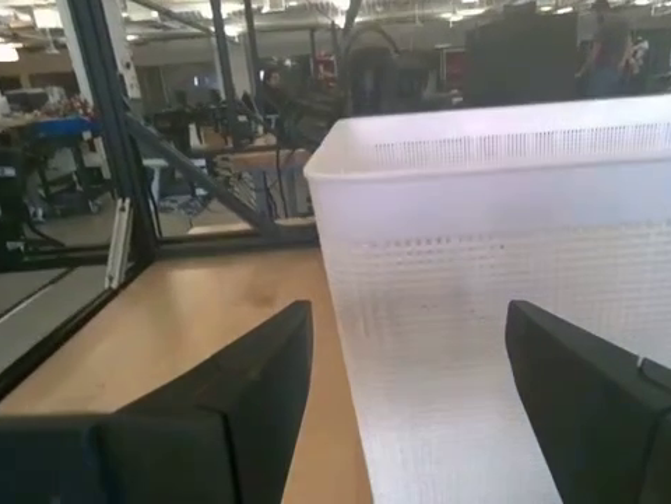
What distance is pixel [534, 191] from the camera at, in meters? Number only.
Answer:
0.148
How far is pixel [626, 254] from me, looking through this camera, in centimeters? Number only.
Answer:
15.5
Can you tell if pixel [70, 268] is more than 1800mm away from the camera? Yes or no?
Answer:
No.
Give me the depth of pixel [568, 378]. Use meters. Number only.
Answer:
0.075
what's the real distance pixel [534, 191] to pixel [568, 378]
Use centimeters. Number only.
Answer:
8.8
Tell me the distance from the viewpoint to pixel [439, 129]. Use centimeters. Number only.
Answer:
40.6
